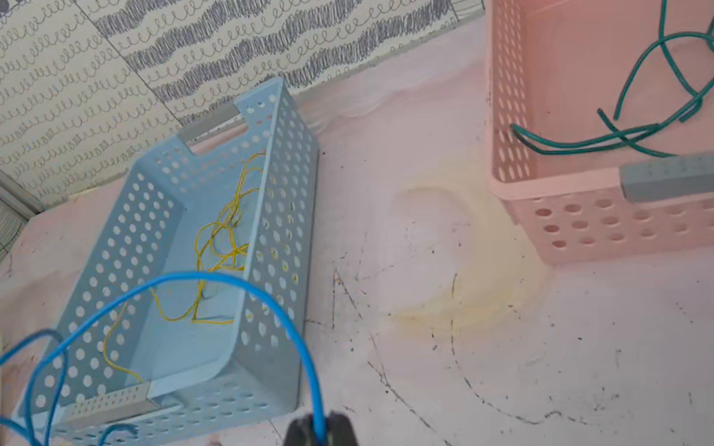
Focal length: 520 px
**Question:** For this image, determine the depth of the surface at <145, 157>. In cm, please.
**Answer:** 56.0 centimeters.

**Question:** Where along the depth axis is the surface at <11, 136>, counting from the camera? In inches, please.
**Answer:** I'd say 30.7 inches.

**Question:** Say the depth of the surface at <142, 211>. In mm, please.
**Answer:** Somewhere near 546 millimeters.

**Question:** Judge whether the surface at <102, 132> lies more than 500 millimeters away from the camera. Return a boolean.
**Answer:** True

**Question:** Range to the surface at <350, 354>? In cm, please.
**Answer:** Roughly 37.3 centimeters.

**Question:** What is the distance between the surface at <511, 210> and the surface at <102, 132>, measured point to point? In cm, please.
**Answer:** It comes to 67.1 centimeters.

